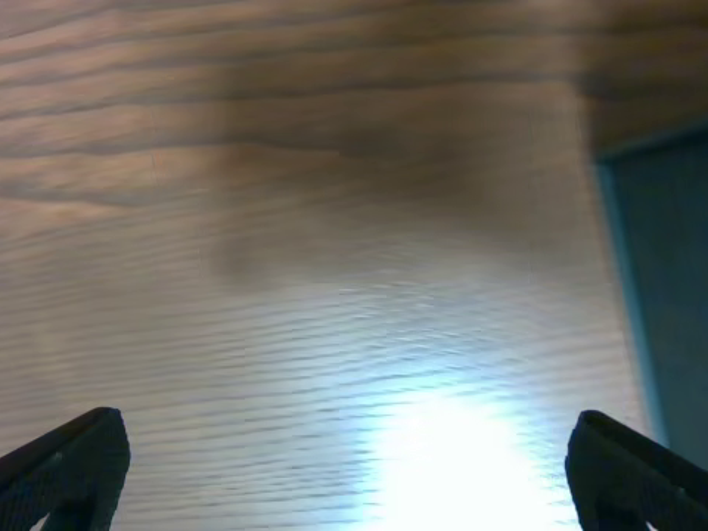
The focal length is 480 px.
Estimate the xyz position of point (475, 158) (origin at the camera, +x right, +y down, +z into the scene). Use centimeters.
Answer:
(4.2, -3.7, 16.5)

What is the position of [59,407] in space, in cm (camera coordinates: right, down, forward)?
(-11.6, 5.6, 18.4)

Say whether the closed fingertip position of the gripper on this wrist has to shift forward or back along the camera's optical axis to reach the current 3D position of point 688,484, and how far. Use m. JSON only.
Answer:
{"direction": "back", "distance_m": 0.031}

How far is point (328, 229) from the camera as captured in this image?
17.1cm

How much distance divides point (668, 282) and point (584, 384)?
45 millimetres

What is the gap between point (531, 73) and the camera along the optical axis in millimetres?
161

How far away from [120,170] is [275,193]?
0.058 meters

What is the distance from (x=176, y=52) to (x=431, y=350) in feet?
0.458

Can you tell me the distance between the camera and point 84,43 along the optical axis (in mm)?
169

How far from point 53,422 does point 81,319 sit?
44 millimetres

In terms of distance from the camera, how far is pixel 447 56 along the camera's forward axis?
0.162 metres

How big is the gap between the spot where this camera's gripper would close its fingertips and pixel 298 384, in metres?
0.085

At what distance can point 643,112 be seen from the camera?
0.528ft

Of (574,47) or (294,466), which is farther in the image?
(294,466)

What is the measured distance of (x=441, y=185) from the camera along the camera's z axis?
0.548 feet

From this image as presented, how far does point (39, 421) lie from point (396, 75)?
0.620 feet

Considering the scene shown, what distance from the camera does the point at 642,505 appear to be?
71 millimetres

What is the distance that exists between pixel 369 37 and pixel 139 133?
8.9 centimetres

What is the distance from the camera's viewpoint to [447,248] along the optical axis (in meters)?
0.169

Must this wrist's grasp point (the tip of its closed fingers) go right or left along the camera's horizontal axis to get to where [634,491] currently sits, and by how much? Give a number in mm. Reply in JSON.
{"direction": "right", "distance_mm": 45}

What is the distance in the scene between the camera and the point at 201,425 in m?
0.181

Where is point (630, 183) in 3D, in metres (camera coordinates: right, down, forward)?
(0.094, -0.028, 0.163)

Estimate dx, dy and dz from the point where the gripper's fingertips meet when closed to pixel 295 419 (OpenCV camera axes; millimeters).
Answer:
(-19, 24, 84)
